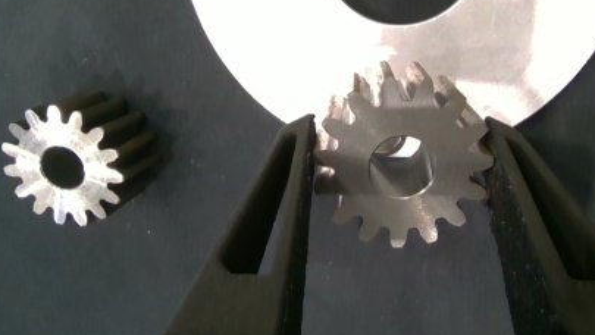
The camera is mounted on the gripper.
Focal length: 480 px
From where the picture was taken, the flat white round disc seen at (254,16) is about 15.5 centimeters away.
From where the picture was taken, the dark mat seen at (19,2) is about 17.4 centimeters away.
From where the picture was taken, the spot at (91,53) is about 17.5 centimeters away.
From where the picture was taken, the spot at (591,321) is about 6.6 centimeters away.
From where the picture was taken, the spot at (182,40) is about 16.7 centimeters away.
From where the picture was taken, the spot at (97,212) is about 16.8 centimeters away.
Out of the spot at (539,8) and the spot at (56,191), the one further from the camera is the spot at (56,191).
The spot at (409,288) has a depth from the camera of 18.4 centimeters.
